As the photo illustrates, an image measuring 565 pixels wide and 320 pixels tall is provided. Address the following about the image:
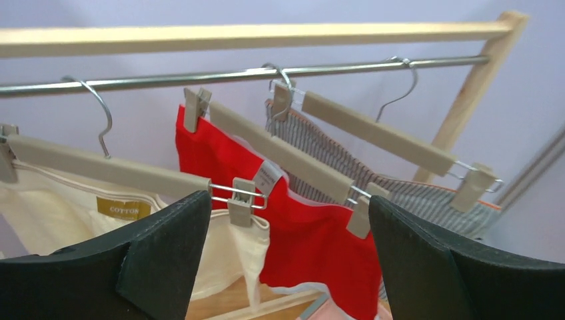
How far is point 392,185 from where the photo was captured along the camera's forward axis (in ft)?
1.10

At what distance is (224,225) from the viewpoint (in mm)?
325

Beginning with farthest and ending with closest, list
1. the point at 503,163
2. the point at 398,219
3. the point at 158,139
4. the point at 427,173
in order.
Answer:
the point at 503,163, the point at 158,139, the point at 427,173, the point at 398,219

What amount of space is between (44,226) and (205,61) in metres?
0.32

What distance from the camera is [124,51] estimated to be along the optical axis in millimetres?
189

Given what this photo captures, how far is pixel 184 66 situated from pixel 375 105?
36.1 cm

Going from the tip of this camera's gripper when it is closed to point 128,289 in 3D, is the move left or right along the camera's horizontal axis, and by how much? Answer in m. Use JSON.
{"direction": "left", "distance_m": 0.044}

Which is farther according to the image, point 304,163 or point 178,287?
point 304,163

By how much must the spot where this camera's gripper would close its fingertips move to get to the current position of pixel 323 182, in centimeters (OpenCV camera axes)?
(3.6, 0.0, 13.3)

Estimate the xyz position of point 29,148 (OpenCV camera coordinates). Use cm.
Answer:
(-22.8, -1.3, 25.1)

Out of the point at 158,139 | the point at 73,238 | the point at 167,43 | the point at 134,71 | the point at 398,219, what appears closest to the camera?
the point at 398,219

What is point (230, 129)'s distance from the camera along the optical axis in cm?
32.9

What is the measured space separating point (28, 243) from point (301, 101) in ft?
1.19

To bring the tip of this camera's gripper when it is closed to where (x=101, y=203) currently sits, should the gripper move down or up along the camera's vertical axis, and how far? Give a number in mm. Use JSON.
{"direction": "down", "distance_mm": 22}

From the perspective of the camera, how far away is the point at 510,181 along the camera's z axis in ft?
2.51

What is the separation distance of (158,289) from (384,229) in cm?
9.1

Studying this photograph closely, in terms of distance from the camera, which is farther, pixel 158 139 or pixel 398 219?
pixel 158 139

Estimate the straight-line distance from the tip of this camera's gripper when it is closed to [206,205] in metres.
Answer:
0.04

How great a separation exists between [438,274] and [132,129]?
1.970ft

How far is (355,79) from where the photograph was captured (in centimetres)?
52.5

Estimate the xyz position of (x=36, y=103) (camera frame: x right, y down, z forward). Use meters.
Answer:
(-0.450, -0.106, 0.510)

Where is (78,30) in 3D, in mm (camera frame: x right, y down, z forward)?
(-135, -85, 183)

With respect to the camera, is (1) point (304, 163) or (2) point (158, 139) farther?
(2) point (158, 139)

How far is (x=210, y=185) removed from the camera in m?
0.27

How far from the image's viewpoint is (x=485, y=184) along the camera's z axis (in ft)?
0.98

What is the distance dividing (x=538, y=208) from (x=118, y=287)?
0.93m

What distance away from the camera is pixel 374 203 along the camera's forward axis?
138 mm
